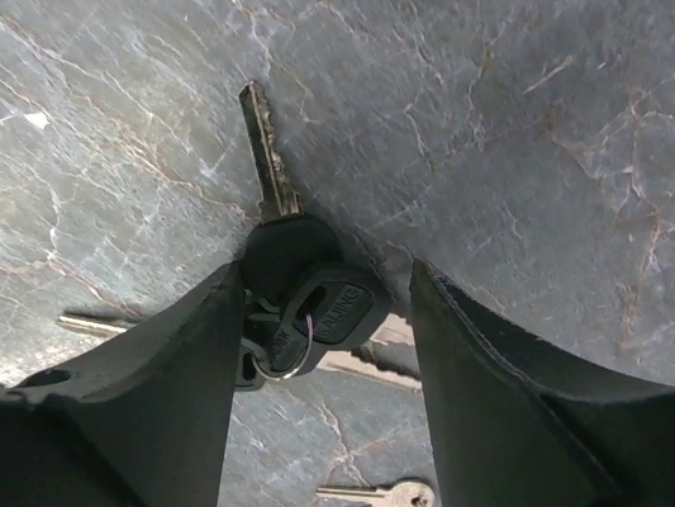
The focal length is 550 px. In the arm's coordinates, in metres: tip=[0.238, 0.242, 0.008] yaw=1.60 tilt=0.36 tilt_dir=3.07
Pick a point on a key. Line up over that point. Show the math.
Key: pixel (414, 488)
Going straight down, the gripper lands at: (327, 271)
Gap right in the picture ≈ 0.032 m
Gap up in the picture ≈ -0.105 m
Picture right, in the arm's axes = (cos(yaw), sin(yaw)) = (cos(1.60), sin(1.60)) = (-0.029, 1.000)
Picture up, in the arm's axes = (-sin(yaw), cos(yaw)) = (-1.000, -0.029)
Move = gap right · picture right + gap up · picture up = 0.032 · (-0.029, 1.000) + (-0.105) · (-1.000, -0.029) = (0.104, 0.035) m
Target = tip + move = (0.238, 0.242) + (0.104, 0.035) = (0.342, 0.277) m
Length of the move = √(0.104² + 0.035²) = 0.110 m
Lined up before the move (within 0.02 m)? 0.110 ≥ 0.02, so no
